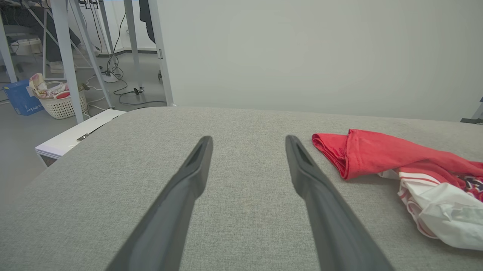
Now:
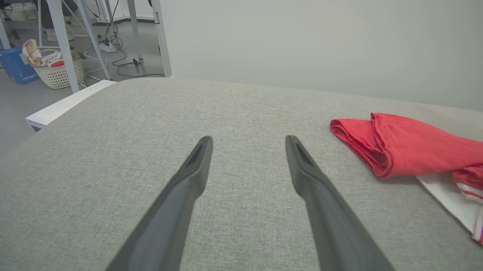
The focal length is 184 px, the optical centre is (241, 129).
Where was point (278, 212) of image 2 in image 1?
[272, 215]
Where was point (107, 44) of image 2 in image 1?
[108, 75]
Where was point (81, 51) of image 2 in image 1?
[84, 82]
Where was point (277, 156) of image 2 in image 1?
[270, 170]
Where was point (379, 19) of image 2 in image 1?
[353, 48]
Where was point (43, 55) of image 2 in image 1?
[48, 88]
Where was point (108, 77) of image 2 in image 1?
[110, 106]
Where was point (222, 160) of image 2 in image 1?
[224, 175]
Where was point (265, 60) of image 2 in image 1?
[258, 86]
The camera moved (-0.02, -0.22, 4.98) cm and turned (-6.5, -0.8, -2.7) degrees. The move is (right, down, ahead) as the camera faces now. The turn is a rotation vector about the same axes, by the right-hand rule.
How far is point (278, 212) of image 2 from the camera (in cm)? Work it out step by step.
Same point in image 1: (272, 215)
Lens distortion: small
Without the rotation = (272, 215) rotated by (6.5, 0.8, 2.7) degrees = (270, 192)
Disparity in y = 192 - 212 = -20 px
Pixels from centre = 192 - 129 = 63 px
Depth = (focal length * move down - pixels from centre * move ahead) / disparity = (184 * (-0.22) - 63 * 4.98) / (-20) = (-40.48 - 313.74) / (-20) = -354.22 / (-20) = 17.7 cm
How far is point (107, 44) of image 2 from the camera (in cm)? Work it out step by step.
Same point in image 1: (108, 75)
Lens distortion: small
Without the rotation = (108, 75) rotated by (6.5, 0.8, 2.7) degrees = (110, 46)
Disparity in x = 110 - 107 = 3 px, too small to triangulate
Depth: about 162.3 cm
